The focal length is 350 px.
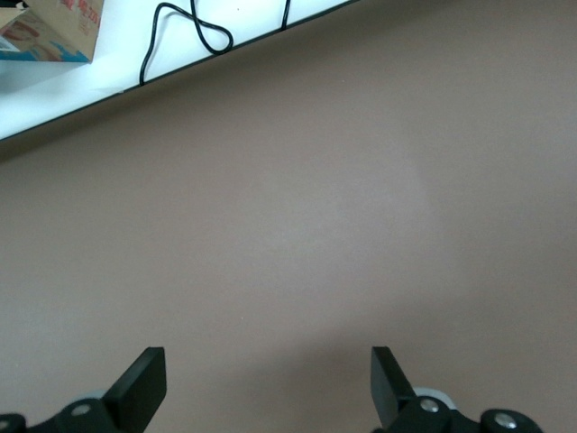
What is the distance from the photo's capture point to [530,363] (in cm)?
39.2

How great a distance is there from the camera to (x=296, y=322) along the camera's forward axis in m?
0.428

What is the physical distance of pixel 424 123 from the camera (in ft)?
1.482

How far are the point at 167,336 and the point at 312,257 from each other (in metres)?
0.210

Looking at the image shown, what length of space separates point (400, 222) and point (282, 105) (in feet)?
0.730

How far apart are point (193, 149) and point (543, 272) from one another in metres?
0.466

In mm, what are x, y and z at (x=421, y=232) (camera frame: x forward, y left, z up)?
(429, -160, -15)

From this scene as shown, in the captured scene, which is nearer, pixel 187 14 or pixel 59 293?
pixel 59 293

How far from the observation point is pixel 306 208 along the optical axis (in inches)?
17.73

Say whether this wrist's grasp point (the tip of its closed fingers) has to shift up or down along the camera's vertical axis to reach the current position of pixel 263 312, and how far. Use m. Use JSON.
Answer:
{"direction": "down", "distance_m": 0.052}

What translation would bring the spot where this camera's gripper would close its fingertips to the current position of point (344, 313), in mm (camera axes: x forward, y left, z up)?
(259, -75, -50)

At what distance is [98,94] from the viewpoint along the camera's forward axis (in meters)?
0.514

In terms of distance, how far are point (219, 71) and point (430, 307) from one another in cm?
42.2

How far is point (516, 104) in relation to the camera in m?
0.443

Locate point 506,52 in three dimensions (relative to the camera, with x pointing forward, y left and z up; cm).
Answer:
(45.5, -28.2, 22.0)

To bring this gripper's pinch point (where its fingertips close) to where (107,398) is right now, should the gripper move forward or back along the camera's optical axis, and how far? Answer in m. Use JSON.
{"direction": "back", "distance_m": 0.050}

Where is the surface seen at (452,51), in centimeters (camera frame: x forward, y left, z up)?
(46.3, -21.5, 22.6)

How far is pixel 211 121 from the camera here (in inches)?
19.13

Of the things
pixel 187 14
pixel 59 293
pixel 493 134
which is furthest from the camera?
pixel 187 14

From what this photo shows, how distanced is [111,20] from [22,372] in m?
0.519

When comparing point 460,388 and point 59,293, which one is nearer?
point 460,388

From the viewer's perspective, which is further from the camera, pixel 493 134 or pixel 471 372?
pixel 493 134

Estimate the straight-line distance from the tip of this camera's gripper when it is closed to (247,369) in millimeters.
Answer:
290

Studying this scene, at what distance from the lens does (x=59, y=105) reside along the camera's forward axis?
518mm

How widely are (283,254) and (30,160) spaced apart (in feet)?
1.316

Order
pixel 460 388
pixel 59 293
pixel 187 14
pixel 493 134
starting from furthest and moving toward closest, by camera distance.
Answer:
pixel 187 14
pixel 59 293
pixel 493 134
pixel 460 388

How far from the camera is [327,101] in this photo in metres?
0.471
